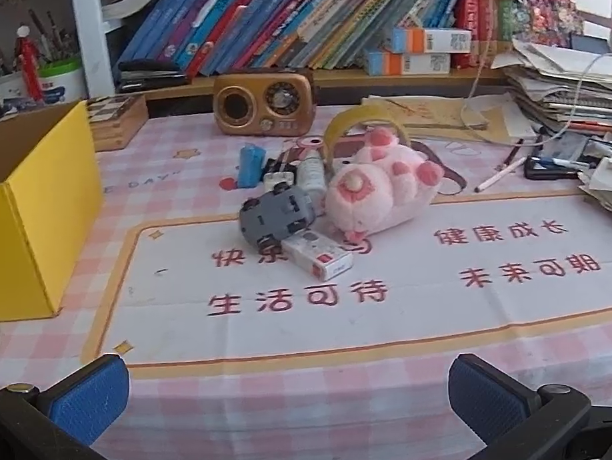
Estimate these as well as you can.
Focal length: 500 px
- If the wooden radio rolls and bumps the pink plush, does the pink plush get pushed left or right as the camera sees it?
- Right
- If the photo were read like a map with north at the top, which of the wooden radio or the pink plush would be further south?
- The pink plush
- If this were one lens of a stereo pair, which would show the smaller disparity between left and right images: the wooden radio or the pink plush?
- The wooden radio
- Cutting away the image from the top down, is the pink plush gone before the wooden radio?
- No
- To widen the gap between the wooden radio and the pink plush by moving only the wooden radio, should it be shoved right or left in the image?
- Left
